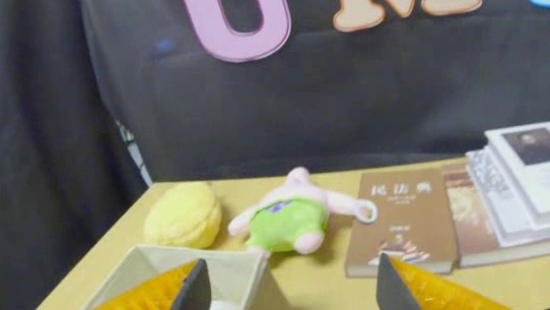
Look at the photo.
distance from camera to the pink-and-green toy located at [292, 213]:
524 mm
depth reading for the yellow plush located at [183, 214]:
620 mm
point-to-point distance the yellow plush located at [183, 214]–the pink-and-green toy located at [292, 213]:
228 mm
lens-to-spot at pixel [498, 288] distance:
364 mm
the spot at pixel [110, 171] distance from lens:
959 mm
